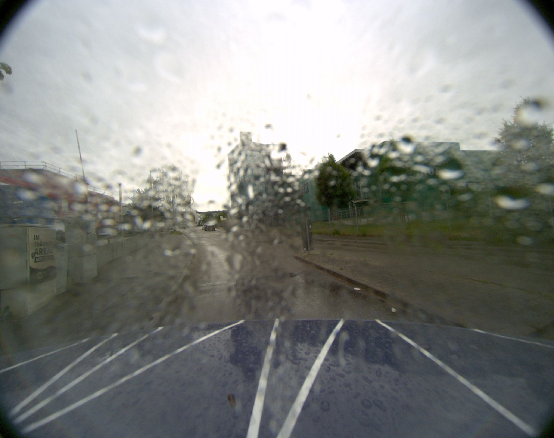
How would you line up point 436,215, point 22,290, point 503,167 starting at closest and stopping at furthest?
1. point 22,290
2. point 503,167
3. point 436,215

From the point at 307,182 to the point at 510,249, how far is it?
82.8ft

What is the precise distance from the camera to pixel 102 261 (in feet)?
21.9

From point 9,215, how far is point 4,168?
122 feet

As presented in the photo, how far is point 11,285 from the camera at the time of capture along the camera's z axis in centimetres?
292

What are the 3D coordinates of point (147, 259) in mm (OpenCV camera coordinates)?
(-5717, 1691, 8486)

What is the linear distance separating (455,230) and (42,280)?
17.0m

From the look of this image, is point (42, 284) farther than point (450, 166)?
No

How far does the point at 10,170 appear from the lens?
24.9 metres

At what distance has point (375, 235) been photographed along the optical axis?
13.1 metres

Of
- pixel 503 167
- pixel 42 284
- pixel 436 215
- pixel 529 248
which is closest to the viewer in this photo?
pixel 42 284

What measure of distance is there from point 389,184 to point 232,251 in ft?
37.5

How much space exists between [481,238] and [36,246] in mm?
15762

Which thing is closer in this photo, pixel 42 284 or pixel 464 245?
pixel 42 284

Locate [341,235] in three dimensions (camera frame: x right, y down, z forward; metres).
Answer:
(4.94, 1.11, 15.27)

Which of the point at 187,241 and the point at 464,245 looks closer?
the point at 464,245

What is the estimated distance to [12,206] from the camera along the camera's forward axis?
4073 mm

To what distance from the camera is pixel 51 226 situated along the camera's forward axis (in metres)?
4.42

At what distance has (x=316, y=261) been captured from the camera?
702 centimetres

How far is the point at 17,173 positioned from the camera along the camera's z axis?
25.1 meters

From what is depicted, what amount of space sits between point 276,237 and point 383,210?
388 inches

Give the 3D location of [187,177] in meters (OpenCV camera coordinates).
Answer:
(-18.09, -8.69, 39.09)

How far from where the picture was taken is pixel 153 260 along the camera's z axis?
842 centimetres
